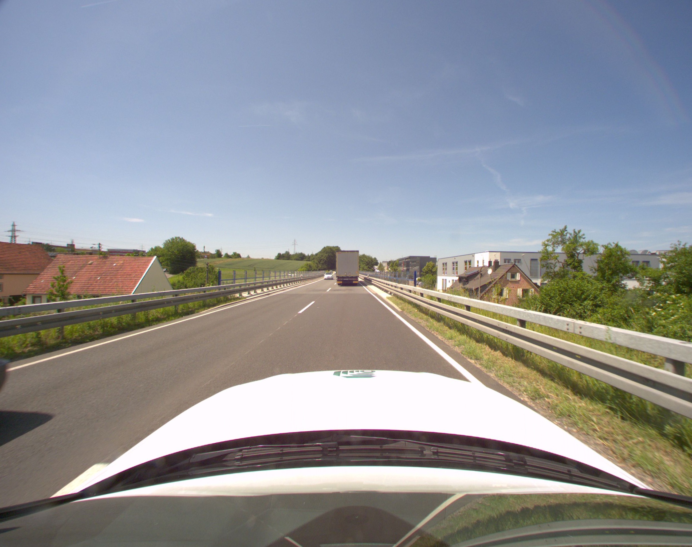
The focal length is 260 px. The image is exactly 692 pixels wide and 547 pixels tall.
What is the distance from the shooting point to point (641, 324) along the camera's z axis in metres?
11.0

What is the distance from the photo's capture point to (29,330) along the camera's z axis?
115 inches

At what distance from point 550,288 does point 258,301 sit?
18.8 m

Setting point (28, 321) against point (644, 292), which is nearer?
point (28, 321)

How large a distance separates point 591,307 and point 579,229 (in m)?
6.38

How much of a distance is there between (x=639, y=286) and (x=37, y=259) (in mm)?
80993

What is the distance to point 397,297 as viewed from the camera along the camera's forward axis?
14.3 meters

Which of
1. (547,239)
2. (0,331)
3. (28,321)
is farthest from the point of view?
(547,239)

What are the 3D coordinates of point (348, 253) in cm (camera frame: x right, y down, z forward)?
(-28, -198, 2832)

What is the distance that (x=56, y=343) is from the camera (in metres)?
3.18

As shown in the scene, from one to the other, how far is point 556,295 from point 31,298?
22016 millimetres

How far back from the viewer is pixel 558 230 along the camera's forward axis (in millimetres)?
19762

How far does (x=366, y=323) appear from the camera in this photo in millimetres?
7921

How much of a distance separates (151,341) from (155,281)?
44.7 m

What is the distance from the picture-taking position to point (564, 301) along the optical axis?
16397mm

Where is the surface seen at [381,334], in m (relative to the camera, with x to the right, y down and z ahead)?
(0.77, 1.55, 6.51)

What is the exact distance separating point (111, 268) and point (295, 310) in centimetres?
4489

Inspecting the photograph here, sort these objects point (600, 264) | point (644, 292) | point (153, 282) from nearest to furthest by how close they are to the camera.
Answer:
point (644, 292), point (600, 264), point (153, 282)

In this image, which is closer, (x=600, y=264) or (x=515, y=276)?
(x=600, y=264)

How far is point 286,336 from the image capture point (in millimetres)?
6385

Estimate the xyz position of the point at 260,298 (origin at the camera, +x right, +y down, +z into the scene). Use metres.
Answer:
(-5.61, 1.63, 16.09)

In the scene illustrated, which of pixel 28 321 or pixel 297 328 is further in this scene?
pixel 297 328

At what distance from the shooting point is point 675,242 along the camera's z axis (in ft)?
38.8
